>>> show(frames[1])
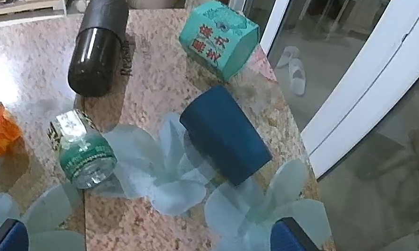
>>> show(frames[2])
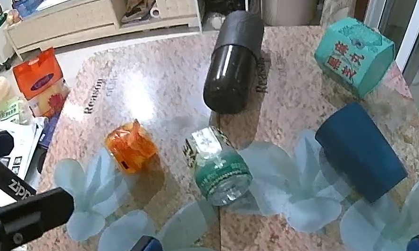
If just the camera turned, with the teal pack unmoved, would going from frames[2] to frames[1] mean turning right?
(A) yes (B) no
A
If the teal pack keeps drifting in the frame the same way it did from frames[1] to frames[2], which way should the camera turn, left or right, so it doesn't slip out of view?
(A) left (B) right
B
